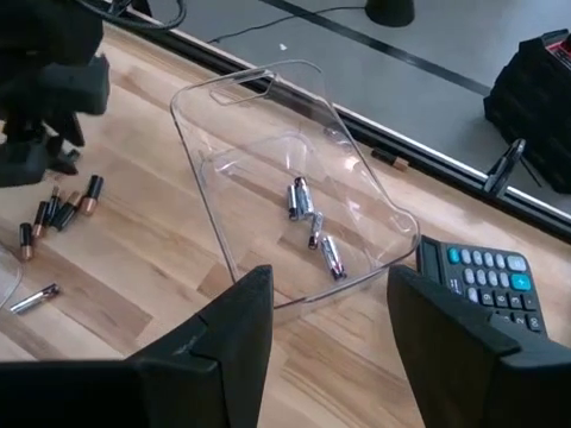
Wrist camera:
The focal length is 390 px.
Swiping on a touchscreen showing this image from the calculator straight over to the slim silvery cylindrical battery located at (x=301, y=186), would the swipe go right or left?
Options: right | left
left

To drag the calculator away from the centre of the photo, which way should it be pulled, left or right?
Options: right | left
right

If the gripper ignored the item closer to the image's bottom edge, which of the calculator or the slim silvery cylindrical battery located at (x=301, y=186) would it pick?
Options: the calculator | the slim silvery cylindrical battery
the slim silvery cylindrical battery

